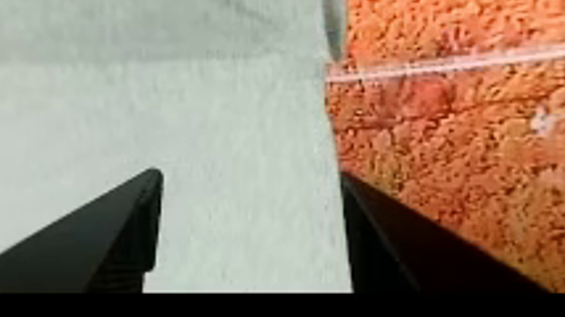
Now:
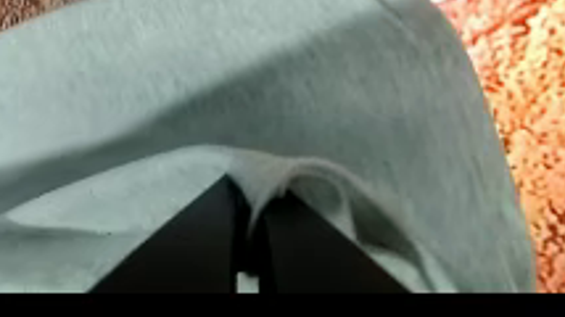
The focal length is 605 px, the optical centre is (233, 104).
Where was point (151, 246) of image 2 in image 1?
on the gripper
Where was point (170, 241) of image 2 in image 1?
on the gripper
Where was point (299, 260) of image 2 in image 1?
on the gripper
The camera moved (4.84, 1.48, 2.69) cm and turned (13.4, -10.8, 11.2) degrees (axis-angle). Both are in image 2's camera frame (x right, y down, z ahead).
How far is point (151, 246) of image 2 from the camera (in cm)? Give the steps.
Same point in image 1: it moves with the camera, so can't triangulate
Depth by eye ≈ 13.5 cm
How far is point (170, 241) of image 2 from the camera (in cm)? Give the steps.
Same point in image 1: it moves with the camera, so can't triangulate
Depth by eye ≈ 13.8 cm
